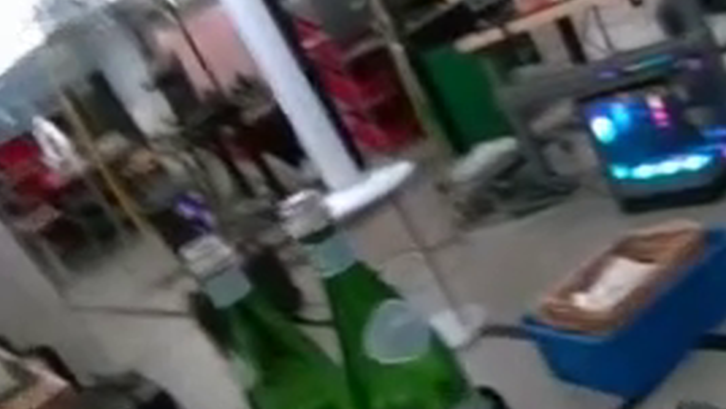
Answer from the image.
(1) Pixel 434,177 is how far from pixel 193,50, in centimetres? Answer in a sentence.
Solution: Pixel 193,50 and pixel 434,177 sit about 195.4 centimetres from each other.
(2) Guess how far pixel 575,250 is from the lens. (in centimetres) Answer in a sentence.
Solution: Looking through the camera, pixel 575,250 is about 362.9 centimetres away.
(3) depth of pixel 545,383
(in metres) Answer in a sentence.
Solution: Along the camera's viewing axis, pixel 545,383 is 2.667 metres out.
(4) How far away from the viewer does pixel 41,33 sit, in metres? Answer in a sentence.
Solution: From the viewpoint of this photo, pixel 41,33 is 6.027 metres away.
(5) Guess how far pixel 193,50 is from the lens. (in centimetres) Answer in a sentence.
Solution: In camera coordinates, pixel 193,50 has a depth of 607.8 centimetres.
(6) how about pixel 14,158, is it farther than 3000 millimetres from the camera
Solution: Yes
